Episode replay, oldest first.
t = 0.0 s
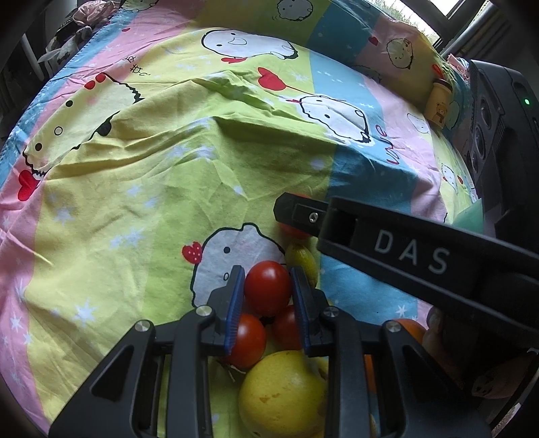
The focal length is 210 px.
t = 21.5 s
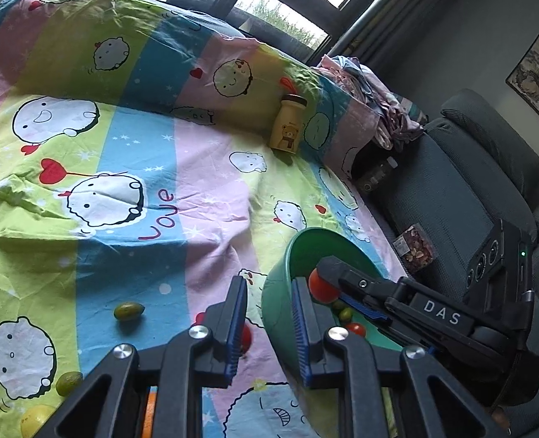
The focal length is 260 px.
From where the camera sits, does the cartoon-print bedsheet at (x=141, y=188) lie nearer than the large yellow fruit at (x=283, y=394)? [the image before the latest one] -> nope
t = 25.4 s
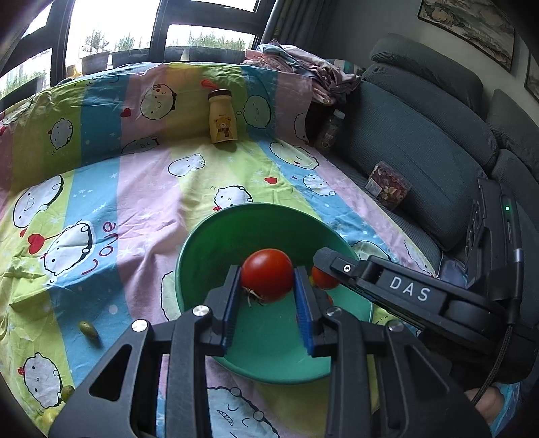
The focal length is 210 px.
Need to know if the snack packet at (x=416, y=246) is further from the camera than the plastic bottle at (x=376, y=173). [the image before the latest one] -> nope
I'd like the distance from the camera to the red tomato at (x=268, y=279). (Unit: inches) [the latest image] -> approx. 4.4 inches
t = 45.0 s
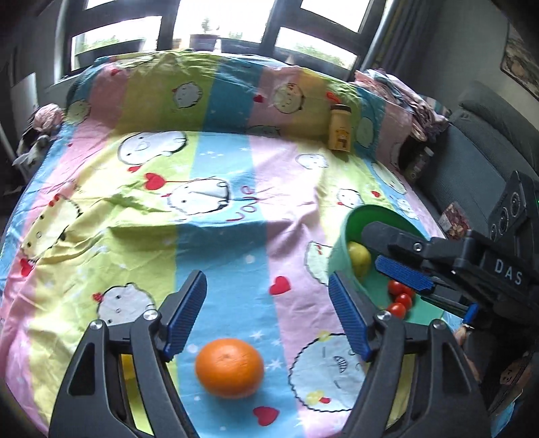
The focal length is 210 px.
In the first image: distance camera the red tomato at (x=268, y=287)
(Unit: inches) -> approx. 4.2 inches
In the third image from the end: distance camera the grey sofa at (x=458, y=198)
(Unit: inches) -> approx. 26.6 inches
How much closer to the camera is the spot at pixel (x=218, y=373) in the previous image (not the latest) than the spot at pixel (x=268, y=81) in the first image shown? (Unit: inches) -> 2.2 inches
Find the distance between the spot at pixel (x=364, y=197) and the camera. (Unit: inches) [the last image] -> approx. 16.9 inches
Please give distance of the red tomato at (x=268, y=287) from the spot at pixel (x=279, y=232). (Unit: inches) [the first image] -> approx. 1.9 inches
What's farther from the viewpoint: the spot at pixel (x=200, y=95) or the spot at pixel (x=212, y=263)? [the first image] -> the spot at pixel (x=200, y=95)
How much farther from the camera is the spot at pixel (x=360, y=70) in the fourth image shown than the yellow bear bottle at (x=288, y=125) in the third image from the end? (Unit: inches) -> 15.1 inches
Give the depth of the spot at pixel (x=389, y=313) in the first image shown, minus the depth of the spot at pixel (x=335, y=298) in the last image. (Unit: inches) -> 1.8 inches
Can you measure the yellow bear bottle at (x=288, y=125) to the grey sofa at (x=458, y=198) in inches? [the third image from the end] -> approx. 24.5 inches
